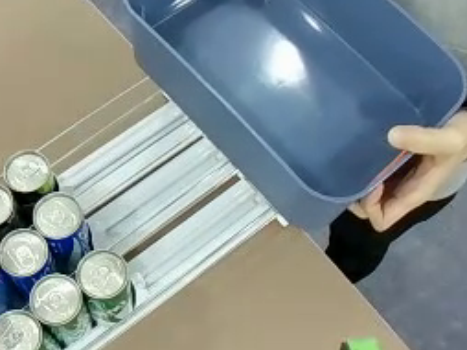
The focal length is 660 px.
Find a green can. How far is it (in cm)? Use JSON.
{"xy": [103, 279], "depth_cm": 64.6}
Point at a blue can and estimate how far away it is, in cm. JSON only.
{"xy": [59, 220], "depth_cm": 67.3}
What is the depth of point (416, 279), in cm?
168.4
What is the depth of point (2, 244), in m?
0.662
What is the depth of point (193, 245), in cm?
79.8
